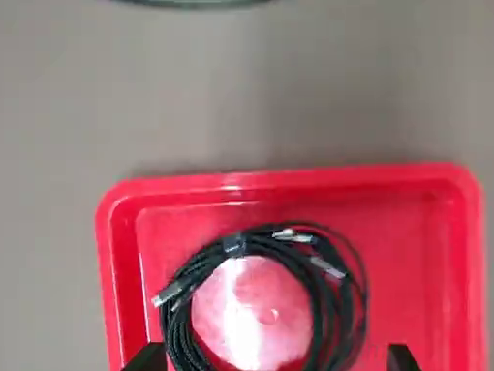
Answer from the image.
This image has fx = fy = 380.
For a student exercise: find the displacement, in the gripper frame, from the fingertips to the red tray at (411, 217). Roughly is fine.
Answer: Right: 11 centimeters, then up: 3 centimeters, then forward: 22 centimeters.
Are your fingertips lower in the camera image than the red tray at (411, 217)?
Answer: Yes.
